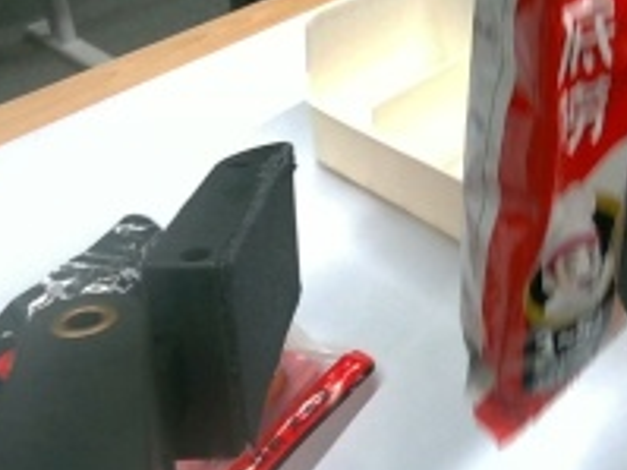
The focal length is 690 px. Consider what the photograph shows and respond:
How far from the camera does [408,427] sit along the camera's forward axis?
0.297m

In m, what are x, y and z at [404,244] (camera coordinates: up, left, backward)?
(-0.005, -0.052, -0.384)

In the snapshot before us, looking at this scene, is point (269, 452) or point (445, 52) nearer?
point (269, 452)

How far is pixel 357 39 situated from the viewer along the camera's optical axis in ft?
1.405

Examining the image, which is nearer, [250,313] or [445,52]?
[250,313]

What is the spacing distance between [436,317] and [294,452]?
0.101m

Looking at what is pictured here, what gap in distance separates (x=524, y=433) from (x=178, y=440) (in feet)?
0.798

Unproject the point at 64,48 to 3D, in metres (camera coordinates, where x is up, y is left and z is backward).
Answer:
(0.487, 0.639, -1.895)

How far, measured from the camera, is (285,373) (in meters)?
0.310

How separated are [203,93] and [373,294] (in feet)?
0.761

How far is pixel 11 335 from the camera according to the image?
329 millimetres

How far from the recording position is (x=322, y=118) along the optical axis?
1.305 ft

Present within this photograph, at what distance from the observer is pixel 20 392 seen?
0.221 feet

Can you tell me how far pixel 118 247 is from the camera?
14.42 inches

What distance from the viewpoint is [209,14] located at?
2.136 m

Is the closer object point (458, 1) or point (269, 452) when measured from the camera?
point (269, 452)

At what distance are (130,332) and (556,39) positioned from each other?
0.096 m
